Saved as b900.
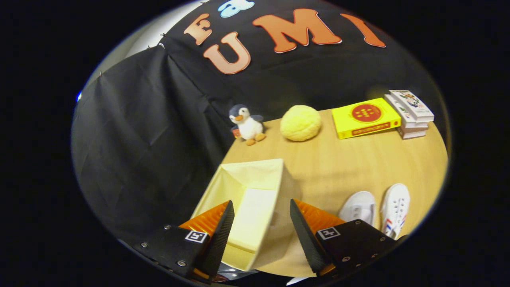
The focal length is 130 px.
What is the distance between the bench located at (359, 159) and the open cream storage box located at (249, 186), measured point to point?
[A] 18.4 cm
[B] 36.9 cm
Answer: [B] 36.9 cm
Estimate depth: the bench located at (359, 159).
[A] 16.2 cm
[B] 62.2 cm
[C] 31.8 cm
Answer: [C] 31.8 cm
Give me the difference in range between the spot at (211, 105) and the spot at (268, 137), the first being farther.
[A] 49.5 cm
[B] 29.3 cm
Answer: [B] 29.3 cm
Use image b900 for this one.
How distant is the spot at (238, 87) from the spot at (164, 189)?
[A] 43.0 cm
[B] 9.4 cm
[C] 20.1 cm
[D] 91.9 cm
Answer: [D] 91.9 cm
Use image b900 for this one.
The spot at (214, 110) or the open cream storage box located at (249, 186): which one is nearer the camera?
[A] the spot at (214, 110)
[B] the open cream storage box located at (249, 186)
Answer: [B] the open cream storage box located at (249, 186)
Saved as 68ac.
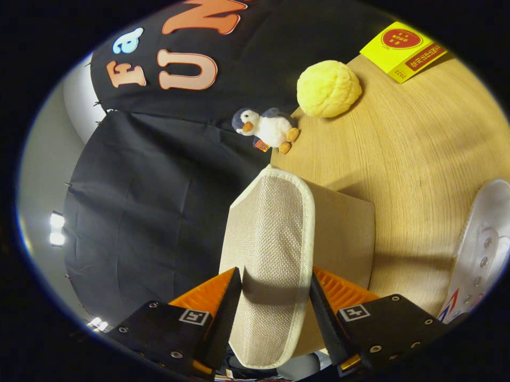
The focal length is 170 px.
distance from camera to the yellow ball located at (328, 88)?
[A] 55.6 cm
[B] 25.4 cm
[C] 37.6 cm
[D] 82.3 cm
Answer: [B] 25.4 cm
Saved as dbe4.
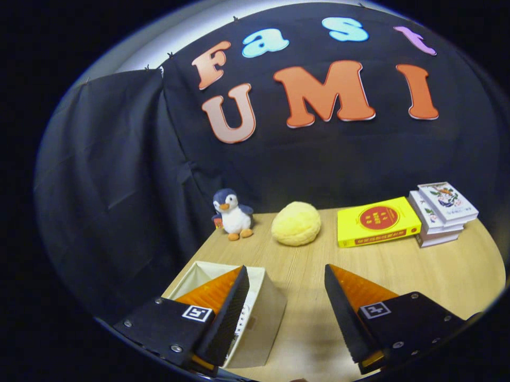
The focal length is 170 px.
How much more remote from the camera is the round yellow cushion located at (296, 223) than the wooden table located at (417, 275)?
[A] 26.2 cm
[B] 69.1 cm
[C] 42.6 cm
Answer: [A] 26.2 cm
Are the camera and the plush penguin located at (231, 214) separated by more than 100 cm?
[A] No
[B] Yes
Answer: [A] No
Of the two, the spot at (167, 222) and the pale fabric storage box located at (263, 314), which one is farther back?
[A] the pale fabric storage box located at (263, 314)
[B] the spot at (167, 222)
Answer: [B] the spot at (167, 222)
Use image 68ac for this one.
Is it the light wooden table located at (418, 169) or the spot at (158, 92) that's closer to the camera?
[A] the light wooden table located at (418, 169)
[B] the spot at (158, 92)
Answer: [A] the light wooden table located at (418, 169)
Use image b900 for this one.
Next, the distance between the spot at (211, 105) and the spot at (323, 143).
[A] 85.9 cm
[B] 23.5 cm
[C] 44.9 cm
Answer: [A] 85.9 cm
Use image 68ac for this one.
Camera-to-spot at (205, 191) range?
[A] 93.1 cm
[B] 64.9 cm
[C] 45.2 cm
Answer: [A] 93.1 cm
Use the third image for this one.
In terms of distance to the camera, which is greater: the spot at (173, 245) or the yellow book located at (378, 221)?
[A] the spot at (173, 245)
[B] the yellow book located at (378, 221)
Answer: [A] the spot at (173, 245)
